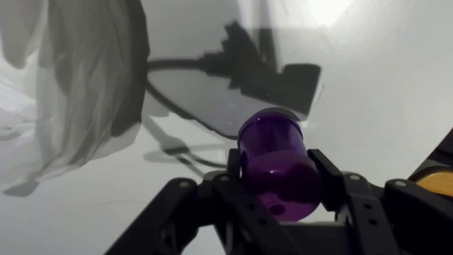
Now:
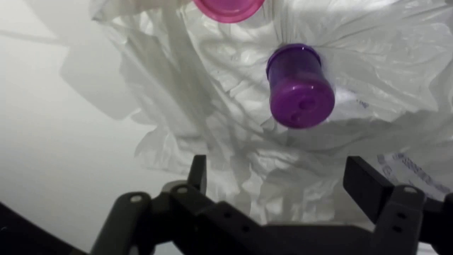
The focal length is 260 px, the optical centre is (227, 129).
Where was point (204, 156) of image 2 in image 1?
on the gripper
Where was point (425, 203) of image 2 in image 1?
on the gripper
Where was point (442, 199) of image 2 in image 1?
on the gripper
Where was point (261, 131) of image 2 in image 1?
out of view
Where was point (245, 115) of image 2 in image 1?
out of view
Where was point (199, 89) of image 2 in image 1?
out of view
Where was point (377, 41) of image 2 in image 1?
out of view
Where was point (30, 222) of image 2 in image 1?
out of view
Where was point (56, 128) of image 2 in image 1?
out of view
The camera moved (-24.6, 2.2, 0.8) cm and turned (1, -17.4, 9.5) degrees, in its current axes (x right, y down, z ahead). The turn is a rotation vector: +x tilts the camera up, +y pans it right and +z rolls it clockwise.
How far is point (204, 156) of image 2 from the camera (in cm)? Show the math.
In image 1: it moves with the camera, so can't triangulate
Depth ≈ 15.4 cm
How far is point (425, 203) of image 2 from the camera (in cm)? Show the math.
In image 1: it moves with the camera, so can't triangulate
Depth ≈ 11.1 cm
